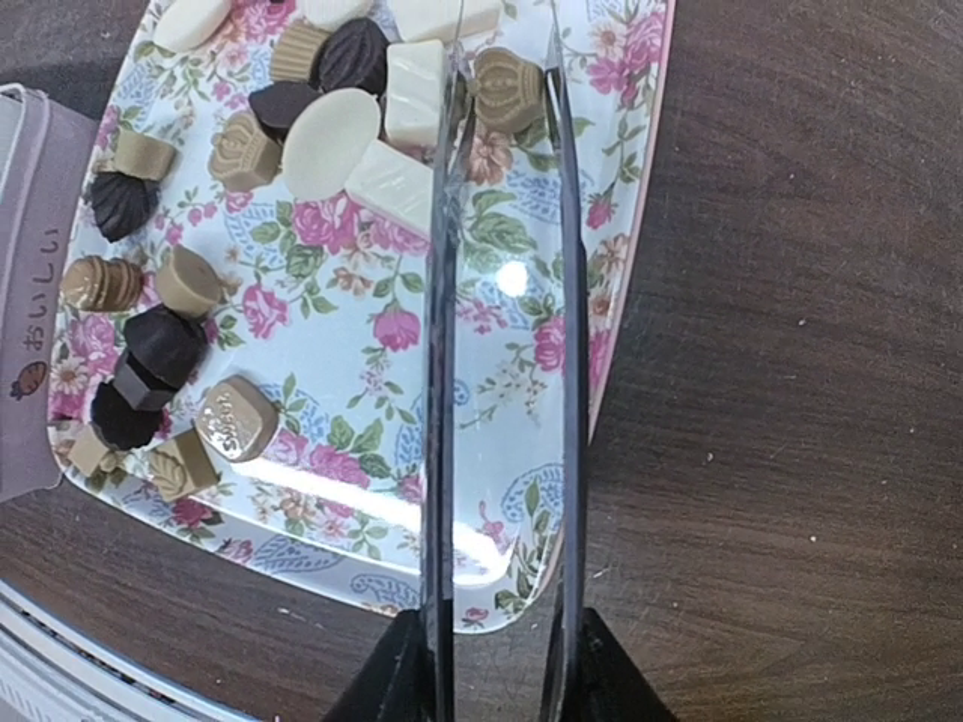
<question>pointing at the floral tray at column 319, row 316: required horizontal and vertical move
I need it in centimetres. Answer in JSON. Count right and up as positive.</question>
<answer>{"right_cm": -5.9, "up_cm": 3.3}</answer>
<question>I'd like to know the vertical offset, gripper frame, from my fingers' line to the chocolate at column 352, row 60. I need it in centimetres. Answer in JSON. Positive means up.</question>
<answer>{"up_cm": 11.8}</answer>
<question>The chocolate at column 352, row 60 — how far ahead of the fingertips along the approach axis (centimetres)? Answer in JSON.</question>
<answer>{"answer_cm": 11.1}</answer>
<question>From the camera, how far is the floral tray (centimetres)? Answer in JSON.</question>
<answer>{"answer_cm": 16.6}</answer>
